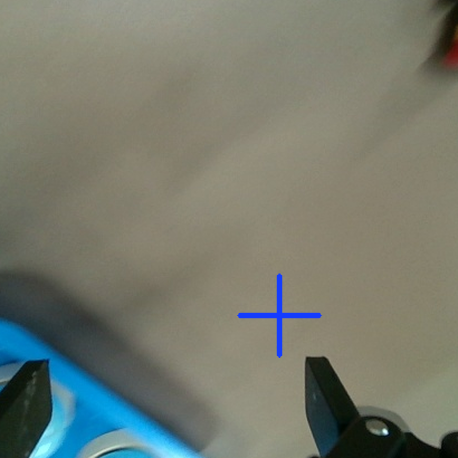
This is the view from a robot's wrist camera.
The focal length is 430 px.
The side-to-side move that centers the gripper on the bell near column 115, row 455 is 51 mm to the left.
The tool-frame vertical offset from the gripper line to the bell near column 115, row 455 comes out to 123 mm down.
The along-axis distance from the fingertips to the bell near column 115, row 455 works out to 117 mm.
